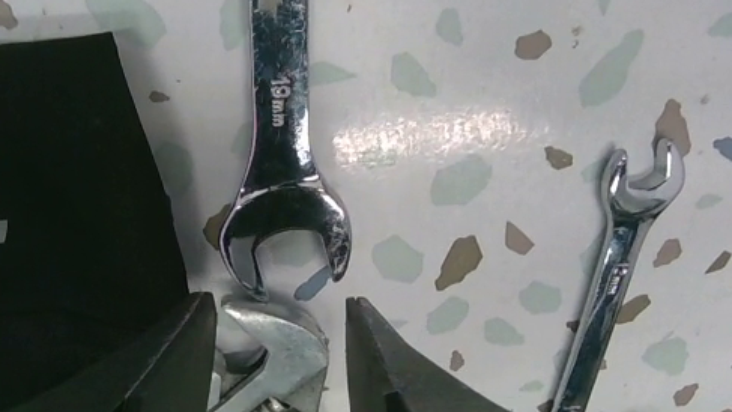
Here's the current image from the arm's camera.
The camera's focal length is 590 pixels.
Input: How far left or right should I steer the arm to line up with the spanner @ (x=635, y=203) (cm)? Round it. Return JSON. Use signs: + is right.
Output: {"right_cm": 11}
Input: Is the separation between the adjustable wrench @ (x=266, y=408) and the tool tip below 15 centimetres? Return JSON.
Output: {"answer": true}
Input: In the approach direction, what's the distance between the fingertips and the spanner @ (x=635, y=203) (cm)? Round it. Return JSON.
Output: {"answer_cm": 4}
